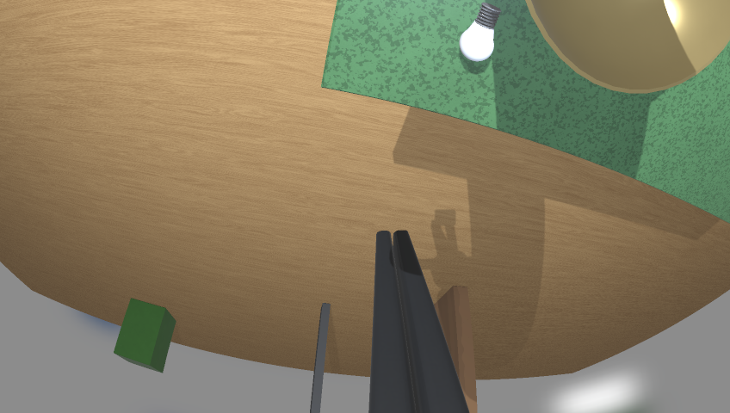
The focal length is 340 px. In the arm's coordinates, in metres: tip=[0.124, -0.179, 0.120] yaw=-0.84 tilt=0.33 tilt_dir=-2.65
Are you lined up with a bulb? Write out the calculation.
Bulb: at (480, 34)
Going straight down, the gripper lands at: (388, 38)
Offset right in the image ≈ 0.058 m
Offset up in the image ≈ 0.017 m
Image right, in the arm's axes = (cos(yaw), sin(yaw)) = (cos(-0.84), sin(-0.84)) = (0.667, -0.745)
Image up, in the arm's axes = (-sin(yaw), cos(yaw)) = (0.745, 0.667)
Move = offset right × image right + offset up × image up = 0.058 × (0.667, -0.745) + 0.017 × (0.745, 0.667) = (0.051, -0.032) m
Target = tip + move = (0.124, -0.179) + (0.051, -0.032) = (0.175, -0.211) m
Distance to move = √(0.051² + (-0.032)²) = 0.060 m
Lined up (within 0.02 m)? 0.060 ≥ 0.02, so no
